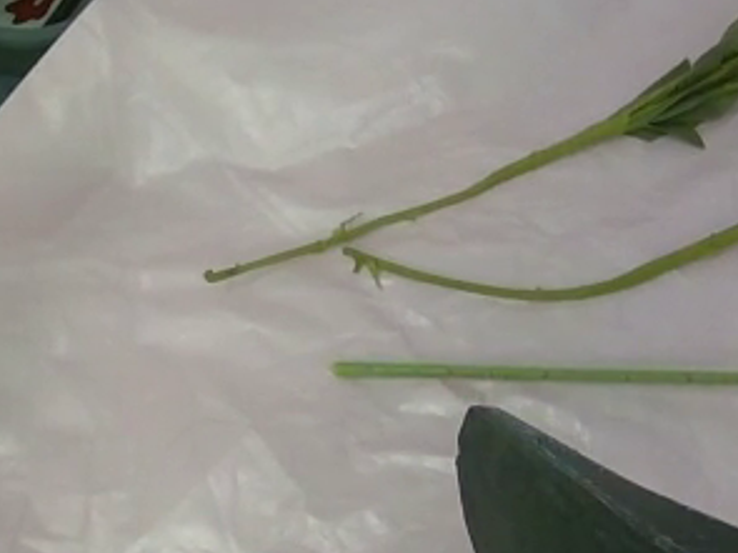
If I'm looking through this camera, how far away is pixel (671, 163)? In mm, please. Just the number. 461
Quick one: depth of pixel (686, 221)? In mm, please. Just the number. 447
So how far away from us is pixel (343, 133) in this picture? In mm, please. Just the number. 492
